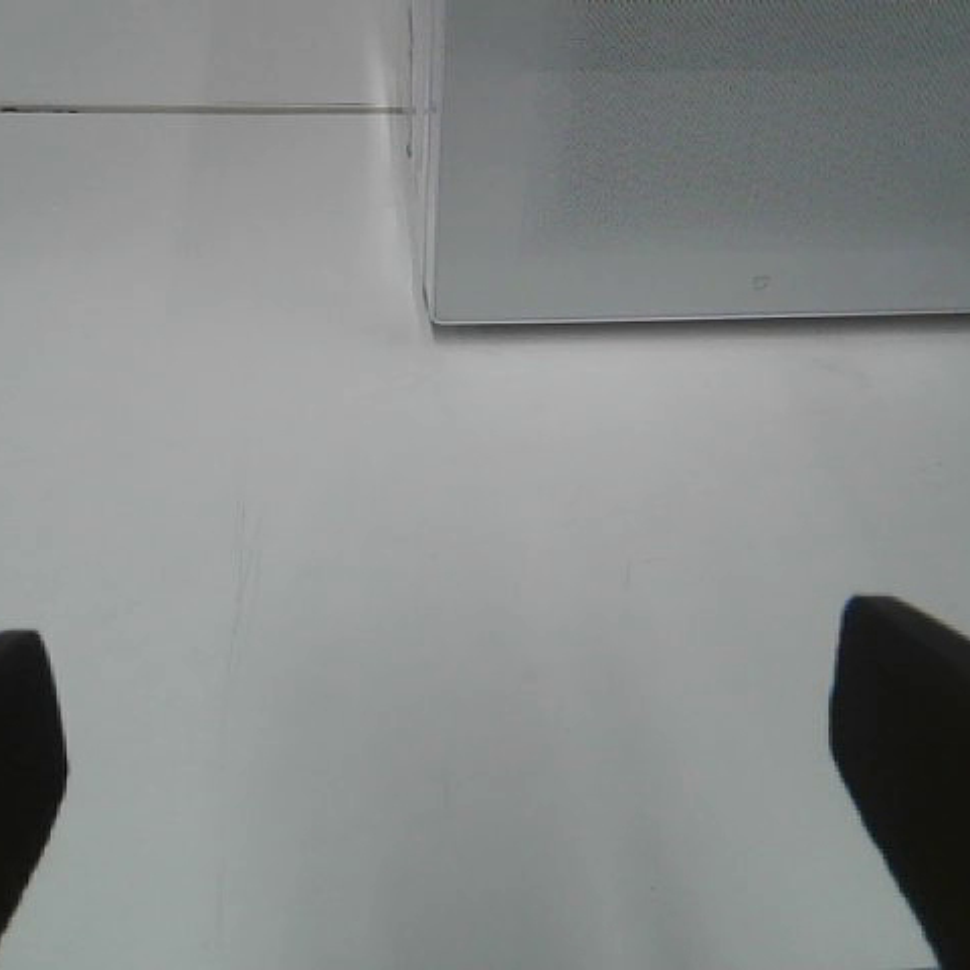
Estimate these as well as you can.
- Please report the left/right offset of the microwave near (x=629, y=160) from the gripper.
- 86 mm right to line up with the microwave near (x=629, y=160).
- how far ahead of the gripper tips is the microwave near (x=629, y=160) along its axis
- 373 mm forward.
